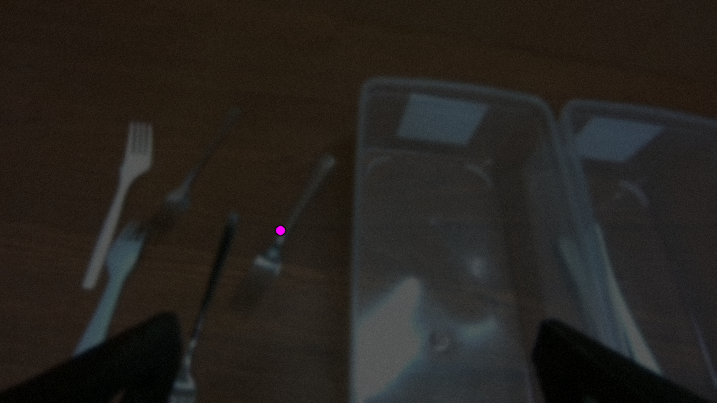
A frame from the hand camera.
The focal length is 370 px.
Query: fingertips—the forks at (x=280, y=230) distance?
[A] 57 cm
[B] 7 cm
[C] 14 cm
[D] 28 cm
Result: D
